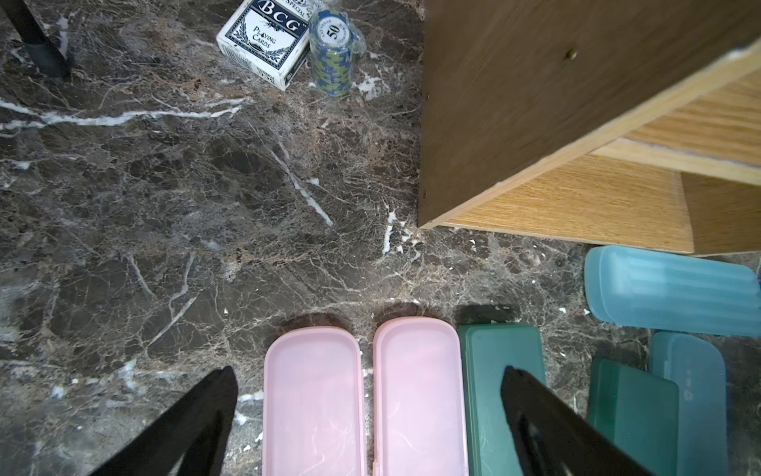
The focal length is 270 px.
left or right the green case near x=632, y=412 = right
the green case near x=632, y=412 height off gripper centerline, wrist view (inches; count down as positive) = 6
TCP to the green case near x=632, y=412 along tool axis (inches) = 3
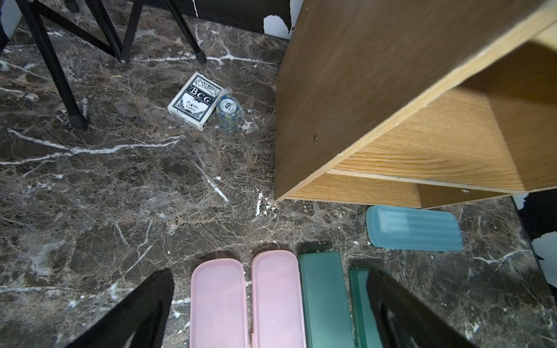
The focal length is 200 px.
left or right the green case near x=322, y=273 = right
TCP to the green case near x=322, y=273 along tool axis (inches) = 6
